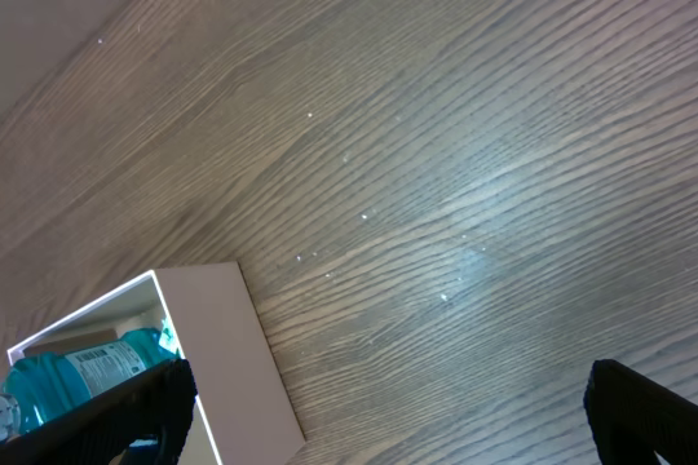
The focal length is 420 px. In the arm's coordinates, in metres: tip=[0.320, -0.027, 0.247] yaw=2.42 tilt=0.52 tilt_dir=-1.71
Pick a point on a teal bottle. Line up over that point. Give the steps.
Teal bottle: at (53, 381)
Going straight down, the gripper lands at: (480, 276)
Error right in the image ≈ -0.327 m
Error up in the image ≈ -0.088 m
Image right, in the arm's axes = (cos(yaw), sin(yaw)) = (cos(2.42), sin(2.42)) = (-0.751, 0.661)
Image up, in the arm's axes = (-sin(yaw), cos(yaw)) = (-0.661, -0.751)
Move = error right × image right + error up × image up = -0.327 × (-0.751, 0.661) + (-0.088) × (-0.661, -0.751) = (0.304, -0.150) m
Goal = tip + move = (0.320, -0.027) + (0.304, -0.150) = (0.624, -0.177) m
Distance to move = √(0.304² + (-0.150)²) = 0.339 m
Lined up before the move (within 0.02 m)? 0.339 ≥ 0.02, so no
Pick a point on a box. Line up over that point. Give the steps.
Box: at (246, 432)
Going straight down, the gripper lands at: (480, 276)
Error right in the image ≈ -0.174 m
Error up in the image ≈ -0.124 m
Image right, in the arm's axes = (cos(yaw), sin(yaw)) = (cos(2.42), sin(2.42)) = (-0.751, 0.661)
Image up, in the arm's axes = (-sin(yaw), cos(yaw)) = (-0.661, -0.751)
Move = error right × image right + error up × image up = -0.174 × (-0.751, 0.661) + (-0.124) × (-0.661, -0.751) = (0.213, -0.022) m
Goal = tip + move = (0.320, -0.027) + (0.213, -0.022) = (0.533, -0.049) m
Distance to move = √(0.213² + (-0.022)²) = 0.214 m
Lined up before the move (within 0.02 m)? 0.214 ≥ 0.02, so no
